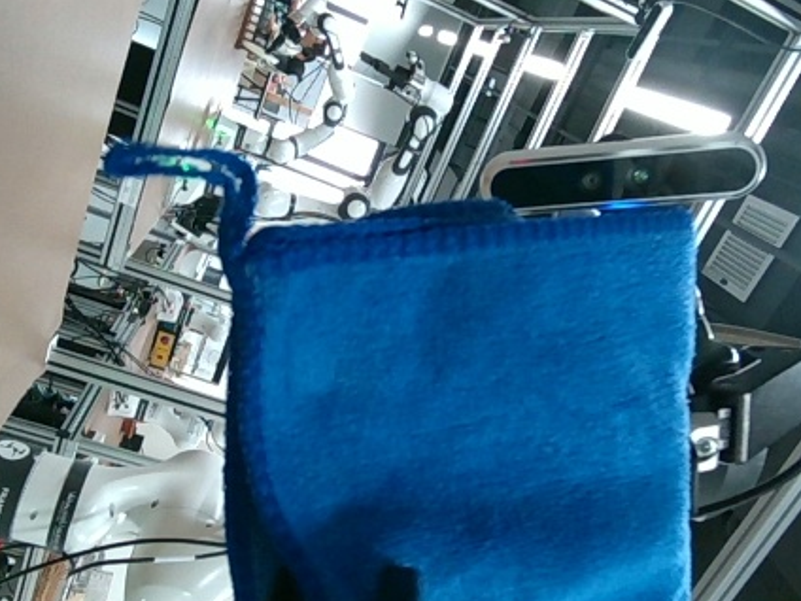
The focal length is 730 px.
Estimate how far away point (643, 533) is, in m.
0.159
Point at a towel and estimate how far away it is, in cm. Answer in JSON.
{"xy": [460, 377], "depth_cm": 14.1}
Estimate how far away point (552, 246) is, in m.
0.144
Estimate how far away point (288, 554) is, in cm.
13.4
